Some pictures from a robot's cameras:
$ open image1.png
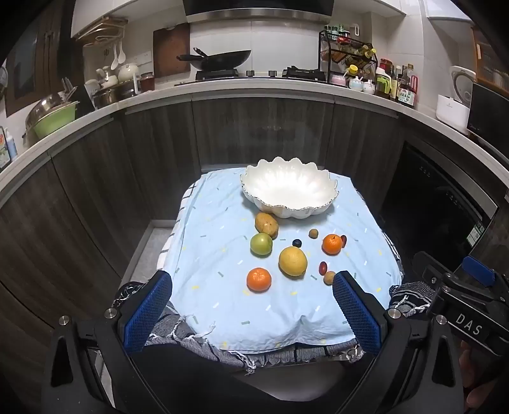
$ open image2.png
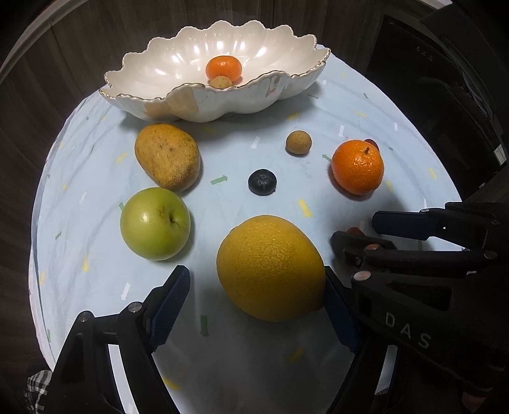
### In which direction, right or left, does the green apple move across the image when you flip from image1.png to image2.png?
left

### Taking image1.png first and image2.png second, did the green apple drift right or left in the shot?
left

